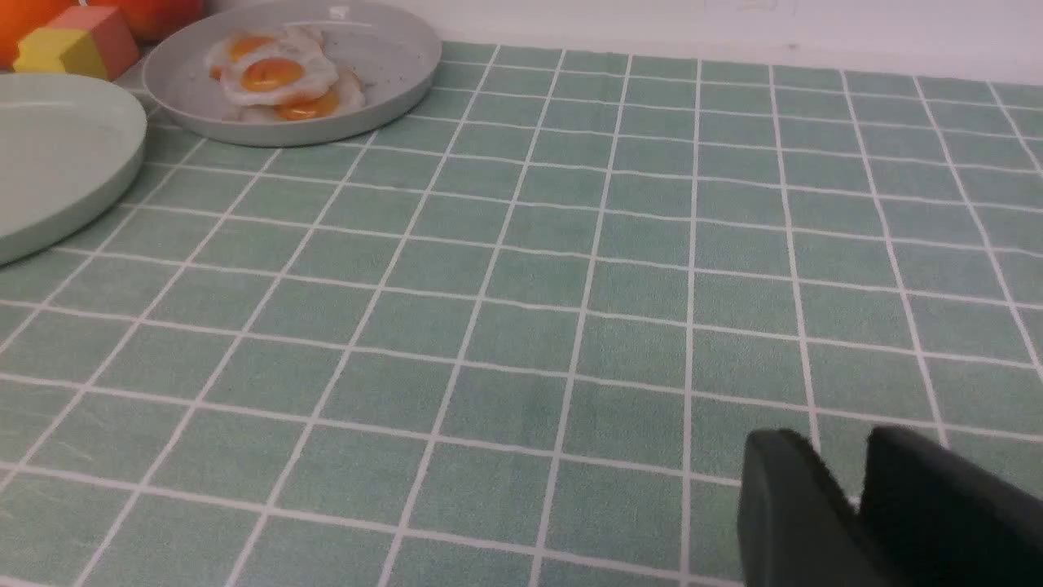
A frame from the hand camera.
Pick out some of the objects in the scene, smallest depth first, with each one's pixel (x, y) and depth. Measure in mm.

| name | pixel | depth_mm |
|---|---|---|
| white plate | [71, 146] | 426 |
| fried egg | [288, 71] | 462 |
| fried egg | [346, 96] | 466 |
| yellow and red block | [93, 41] | 476 |
| fried egg | [236, 46] | 519 |
| gray plate | [397, 54] | 527 |

